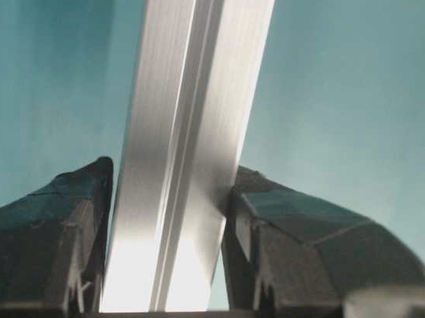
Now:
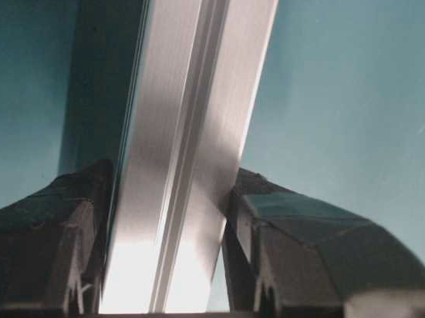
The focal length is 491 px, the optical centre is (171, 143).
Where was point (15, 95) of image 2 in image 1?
[65, 35]
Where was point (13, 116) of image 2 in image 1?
[64, 49]
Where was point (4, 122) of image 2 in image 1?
[58, 53]
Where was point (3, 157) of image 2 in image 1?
[58, 76]
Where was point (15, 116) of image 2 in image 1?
[65, 49]
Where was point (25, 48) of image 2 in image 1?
[71, 4]
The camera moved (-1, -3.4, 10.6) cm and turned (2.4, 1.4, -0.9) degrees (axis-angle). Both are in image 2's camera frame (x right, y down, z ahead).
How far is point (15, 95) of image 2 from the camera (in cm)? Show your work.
Same point in image 1: (65, 35)
Lens distortion: small
With the camera's turn undone = (65, 35) rotated by (-2.4, -1.4, 0.9) degrees = (55, 54)
Parallax in y = 54 − 95 = -41 px
Pixels from centre = 54 − 143 = -89 px
Depth = (focal length × move down − pixels from centre × move ahead) ÷ parallax = (491 × (-3.4) − (-89) × 10.6) ÷ (-41) = (-1669.4 − (-943.4)) ÷ (-41) = -726 ÷ (-41) = 17.7 cm
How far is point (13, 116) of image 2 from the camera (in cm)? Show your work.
Same point in image 1: (64, 49)
Lens distortion: small
With the camera's turn undone = (64, 49) rotated by (-2.4, -1.4, 0.9) degrees = (54, 68)
Parallax in y = 68 − 116 = -48 px
Pixels from centre = 68 − 143 = -75 px
Depth = (focal length × move down − pixels from centre × move ahead) ÷ parallax = (491 × (-3.4) − (-75) × 10.6) ÷ (-48) = (-1669.4 − (-795)) ÷ (-48) = -874.4 ÷ (-48) = 18.2 cm
